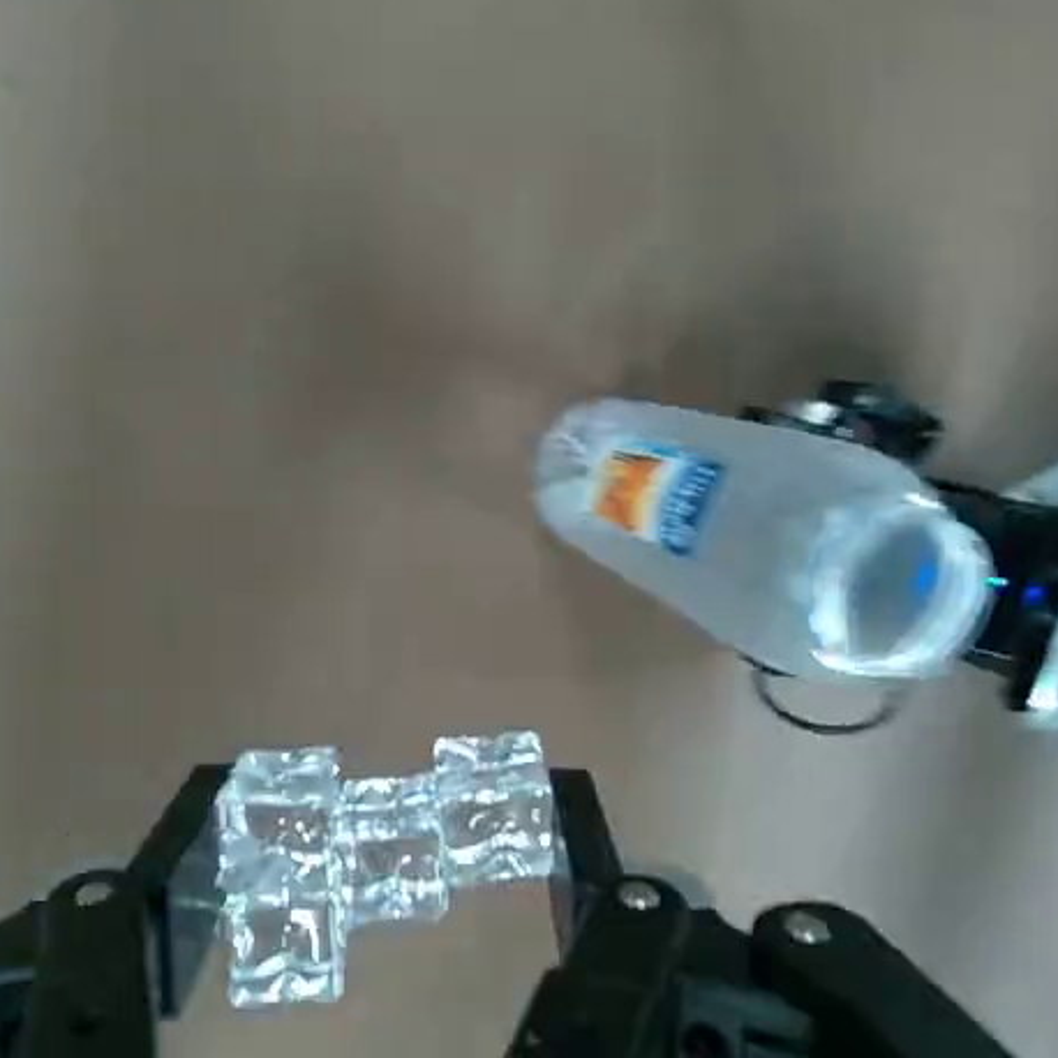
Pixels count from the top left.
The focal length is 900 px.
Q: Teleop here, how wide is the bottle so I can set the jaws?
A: 8.8 centimeters
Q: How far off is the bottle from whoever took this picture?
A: 29.7 centimeters
